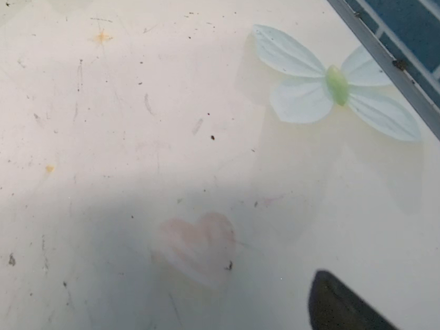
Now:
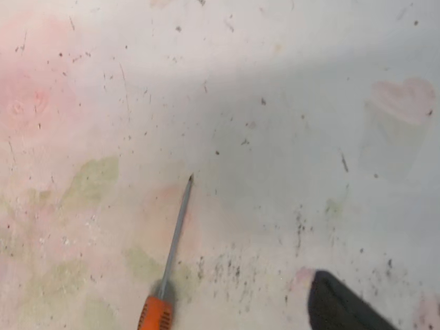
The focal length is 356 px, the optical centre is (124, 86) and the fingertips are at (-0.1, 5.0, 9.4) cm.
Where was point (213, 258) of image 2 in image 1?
out of view
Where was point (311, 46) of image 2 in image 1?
[90, 168]
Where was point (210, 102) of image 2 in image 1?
out of view
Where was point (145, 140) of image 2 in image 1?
out of view
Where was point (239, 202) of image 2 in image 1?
out of view
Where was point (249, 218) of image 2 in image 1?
out of view
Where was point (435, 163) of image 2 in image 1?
out of view
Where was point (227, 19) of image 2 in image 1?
out of view
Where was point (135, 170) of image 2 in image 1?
out of view
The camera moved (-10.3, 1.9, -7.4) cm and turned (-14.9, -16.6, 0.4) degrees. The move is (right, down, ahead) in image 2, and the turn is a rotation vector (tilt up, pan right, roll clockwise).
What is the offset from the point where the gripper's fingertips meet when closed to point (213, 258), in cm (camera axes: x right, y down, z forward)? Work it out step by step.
In image 1: out of view, so can't triangulate
Depth ≈ 22.7 cm
Right of the camera ≈ 5.6 cm
Down from the camera ≈ 10.2 cm
From the fingertips = (right, down, depth) - fingertips = (5.6, 10.2, 22.7) - (-0.1, 5.0, 9.4) = (5.7, 5.2, 13.3) cm
Would closing now pinch that exact spot? no
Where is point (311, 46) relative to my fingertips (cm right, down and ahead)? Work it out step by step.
In image 1: (90, 168)
Lens distortion: small
With the camera's turn undone = (90, 168) rotated by (14.9, 16.6, -0.4) degrees = (195, 74)
Shift in x = 195 - 311 = -116 px
Pixels from centre = 195 - 124 = 71 px
Depth = (focal length · move right - pixels from centre · move ahead) / shift = (356 · (-10.3) - 71 · (-7.4)) / (-116) = (-3666.8 - (-525.4)) / (-116) = -3141.4 / (-116) = 27.1 cm
Right of the camera = (x - centre x) · depth / focal length = (311 - 124) · 27.1 / 356 = 14.2 cm
Down from the camera = (y - centre y) · depth / focal length = (46 - 86) · 27.1 / 356 = -3.0 cm
From the fingertips = (right, down, depth) - fingertips = (14.2, -3.0, 27.1) - (-0.1, 5.0, 9.4) = (14.3, -8.0, 17.7) cm
Would closing now pinch that exact spot? no
